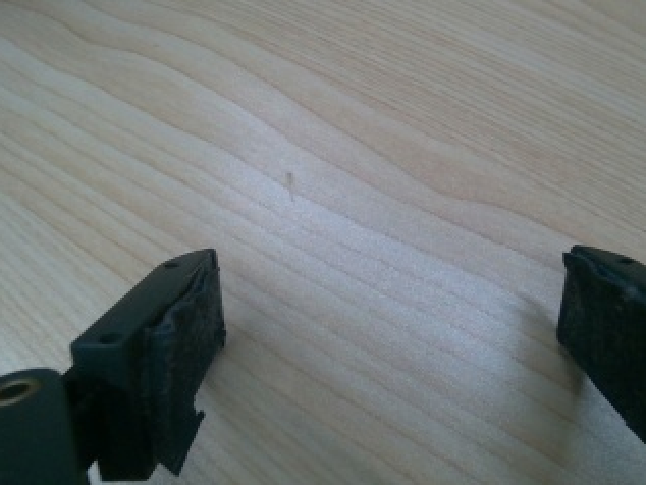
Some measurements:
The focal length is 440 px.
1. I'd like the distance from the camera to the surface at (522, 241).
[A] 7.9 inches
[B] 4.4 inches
B
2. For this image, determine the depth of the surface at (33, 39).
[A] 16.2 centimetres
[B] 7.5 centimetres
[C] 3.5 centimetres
A
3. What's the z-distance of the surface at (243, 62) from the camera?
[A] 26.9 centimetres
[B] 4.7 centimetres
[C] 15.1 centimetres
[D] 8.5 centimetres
C
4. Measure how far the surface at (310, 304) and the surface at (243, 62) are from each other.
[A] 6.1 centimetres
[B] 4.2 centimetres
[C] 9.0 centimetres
C
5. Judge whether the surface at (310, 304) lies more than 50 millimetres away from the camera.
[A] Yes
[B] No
A
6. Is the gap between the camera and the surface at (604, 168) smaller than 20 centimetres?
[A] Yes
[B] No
A
